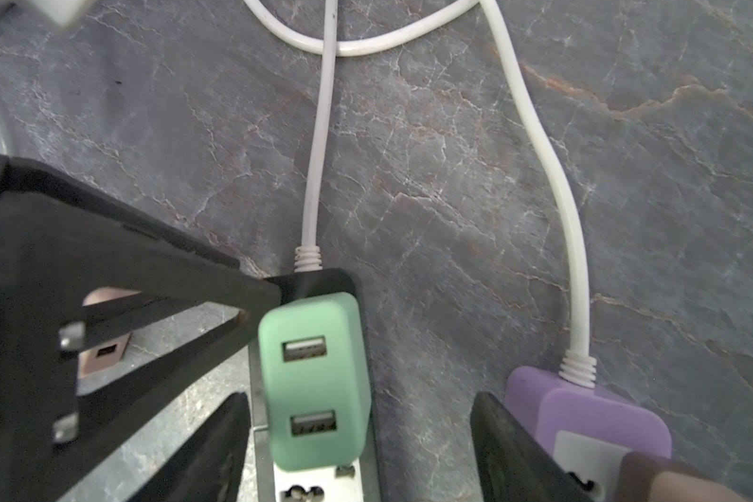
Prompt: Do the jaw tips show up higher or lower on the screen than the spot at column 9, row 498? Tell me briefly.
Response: The jaw tips are higher in the frame.

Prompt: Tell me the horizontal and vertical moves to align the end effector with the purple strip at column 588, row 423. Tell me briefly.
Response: Correction is 8.9 centimeters to the right and 2.9 centimeters down.

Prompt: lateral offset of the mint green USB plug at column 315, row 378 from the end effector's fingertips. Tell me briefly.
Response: That's 1.1 centimeters to the left.

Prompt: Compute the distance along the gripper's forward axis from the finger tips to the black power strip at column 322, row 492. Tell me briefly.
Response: 0.7 centimeters from the fingertips.

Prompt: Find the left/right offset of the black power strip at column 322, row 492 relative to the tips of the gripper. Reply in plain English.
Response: 1.3 centimeters to the left to line up with the black power strip at column 322, row 492.

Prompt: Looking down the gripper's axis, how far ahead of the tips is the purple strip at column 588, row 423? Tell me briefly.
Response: 1.5 centimeters in the pointing direction.

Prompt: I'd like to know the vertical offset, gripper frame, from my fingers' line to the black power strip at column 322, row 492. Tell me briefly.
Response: Go 5.5 centimeters down.

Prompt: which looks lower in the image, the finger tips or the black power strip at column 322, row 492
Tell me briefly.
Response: In the image, the black power strip at column 322, row 492 appears lower than the finger tips.

